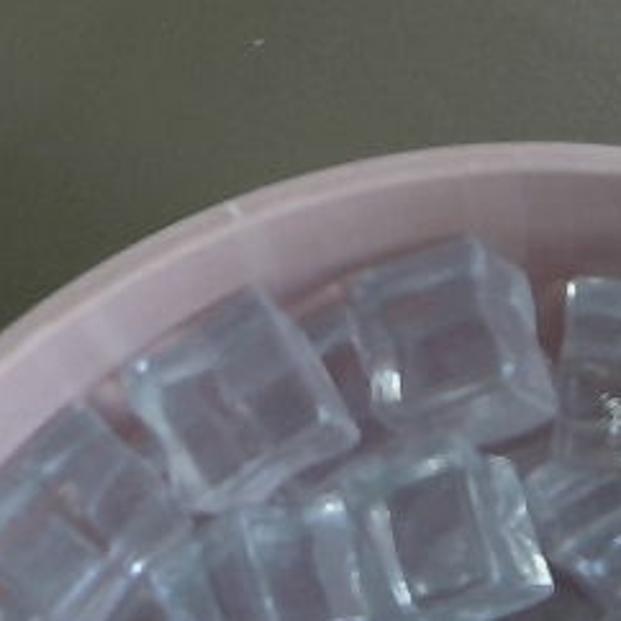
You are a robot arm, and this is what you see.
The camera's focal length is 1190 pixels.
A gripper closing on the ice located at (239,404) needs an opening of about 25 millimetres.
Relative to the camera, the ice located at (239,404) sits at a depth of 164 millimetres.
